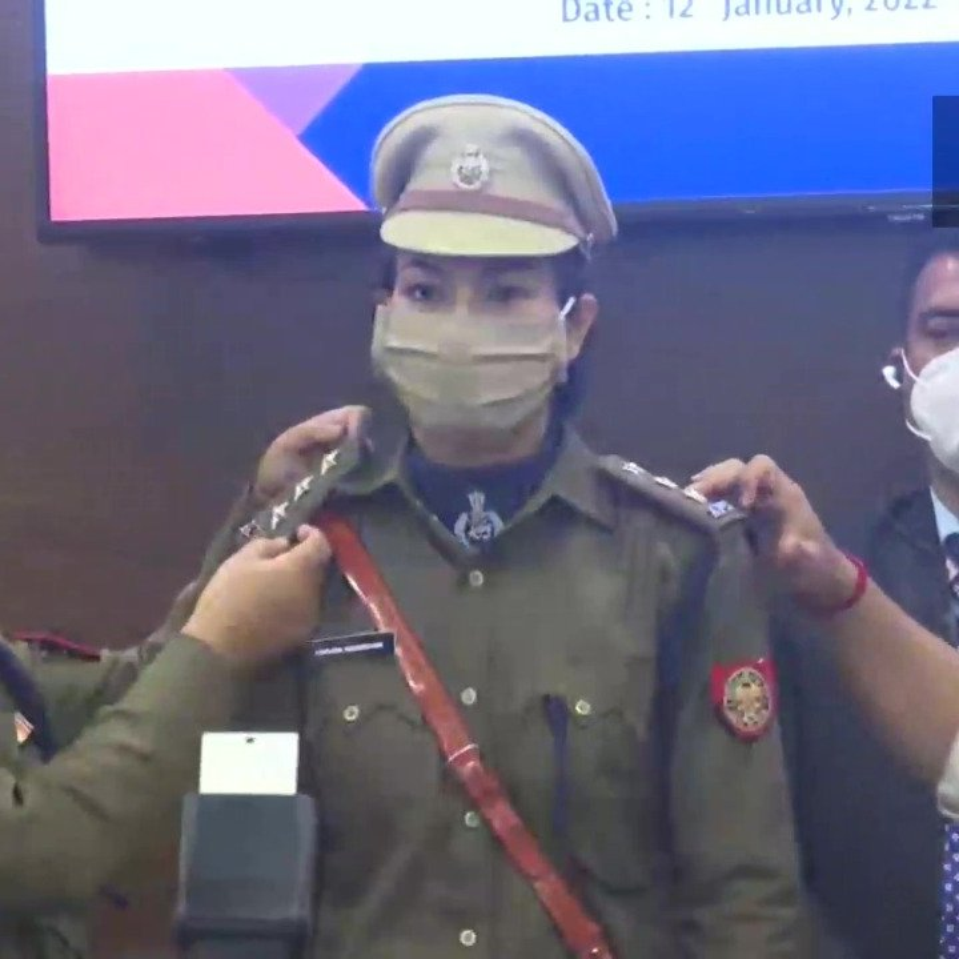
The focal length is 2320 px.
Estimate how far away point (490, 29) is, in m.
2.198
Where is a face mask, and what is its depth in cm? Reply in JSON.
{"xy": [470, 365], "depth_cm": 170.4}
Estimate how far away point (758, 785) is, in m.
1.685
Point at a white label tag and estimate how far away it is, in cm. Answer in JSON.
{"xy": [249, 763], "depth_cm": 164.0}
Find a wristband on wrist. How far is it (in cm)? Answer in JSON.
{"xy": [853, 597], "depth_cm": 180.1}
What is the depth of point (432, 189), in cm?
172.5
